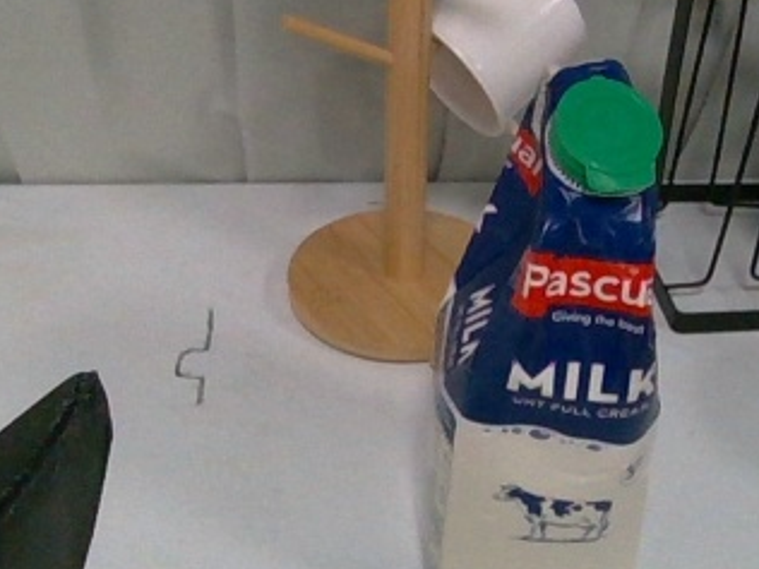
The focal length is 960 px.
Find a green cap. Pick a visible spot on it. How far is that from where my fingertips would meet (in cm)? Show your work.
Where the fingertips would meet: pixel (481, 385), depth ≈ 10.2 cm
Green cap: pixel (606, 133), depth ≈ 25.7 cm
Forward = object depth - fingertip depth = 25.7 - 10.2 = 15.5 cm
Right of the fingertips ≈ 4.7 cm
Down from the fingertips ≈ -3.5 cm
Straight-line distance = sqrt(forward^2 + right^2 + down^2) = sqrt(15.5^2 + 4.7^2 + (-3.5)^2) = 16.6 cm
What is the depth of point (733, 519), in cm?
40.1
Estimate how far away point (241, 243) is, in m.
0.57
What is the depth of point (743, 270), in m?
0.55
